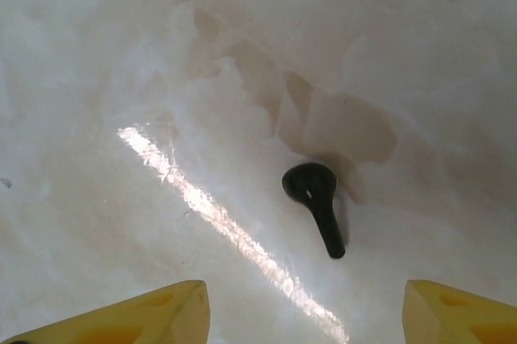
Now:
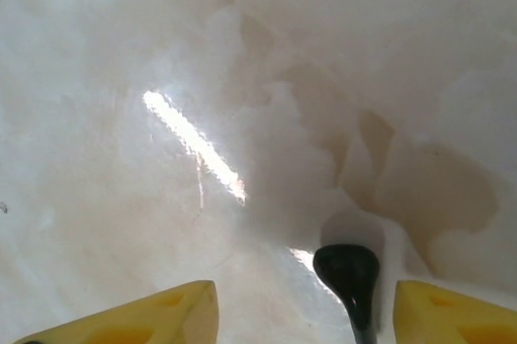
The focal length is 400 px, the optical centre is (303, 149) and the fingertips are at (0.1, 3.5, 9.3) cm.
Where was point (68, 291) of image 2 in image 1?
[62, 253]
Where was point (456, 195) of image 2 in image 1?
[363, 134]
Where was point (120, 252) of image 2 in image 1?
[106, 212]
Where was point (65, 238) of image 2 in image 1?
[59, 204]
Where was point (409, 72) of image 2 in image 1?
[318, 41]
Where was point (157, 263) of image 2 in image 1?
[137, 218]
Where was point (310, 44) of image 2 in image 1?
[245, 26]
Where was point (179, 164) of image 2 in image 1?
[152, 130]
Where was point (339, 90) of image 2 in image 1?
[269, 59]
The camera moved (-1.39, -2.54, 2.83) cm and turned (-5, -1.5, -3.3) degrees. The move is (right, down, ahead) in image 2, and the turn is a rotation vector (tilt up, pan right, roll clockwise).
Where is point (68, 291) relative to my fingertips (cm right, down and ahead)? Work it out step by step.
Same point in image 1: (62, 253)
Lens distortion: small
With the camera's turn undone = (62, 253) rotated by (5, 1.5, 3.3) degrees = (76, 202)
Shift in y = 202 − 291 = -89 px
Pixels from centre = 202 − 149 = 53 px
Depth = (focal length × move down − pixels from centre × move ahead) ÷ shift = (400 × (-2.54) − 53 × 2.83) ÷ (-89) = (-1016 − 149.99) ÷ (-89) = -1165.99 ÷ (-89) = 13.1 cm
Right of the camera = (x − centre x) × depth ÷ focal length = (68 − 303) × 13.1 ÷ 400 = -7.7 cm
Down from the camera = (y − centre y) × depth ÷ focal length = (291 − 149) × 13.1 ÷ 400 = 4.7 cm
From the fingertips = (right, down, depth) − fingertips = (-7.7, 4.7, 13.1) − (0.1, 3.5, 9.3) = (-7.8, 1.2, 3.8) cm
Is that point where the fingertips would close? no
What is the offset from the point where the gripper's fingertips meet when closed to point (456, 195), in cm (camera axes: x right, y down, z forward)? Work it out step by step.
Same point in image 1: (363, 134)
Lens distortion: small
With the camera's turn undone = (363, 134) rotated by (5, 1.5, 3.3) degrees = (376, 103)
Shift in y = 103 − 195 = -92 px
Pixels from centre = 103 − 149 = -46 px
Depth = (focal length × move down − pixels from centre × move ahead) ÷ shift = (400 × (-2.54) − (-46) × 2.83) ÷ (-92) = (-1016 − (-130.18)) ÷ (-92) = -885.82 ÷ (-92) = 9.6 cm
Right of the camera = (x − centre x) × depth ÷ focal length = (456 − 303) × 9.6 ÷ 400 = 3.7 cm
Down from the camera = (y − centre y) × depth ÷ focal length = (195 − 149) × 9.6 ÷ 400 = 1.1 cm
From the fingertips = (right, down, depth) − fingertips = (3.7, 1.1, 9.6) − (0.1, 3.5, 9.3) = (3.6, -2.4, 0.3) cm
Is that point where the fingertips would close? no
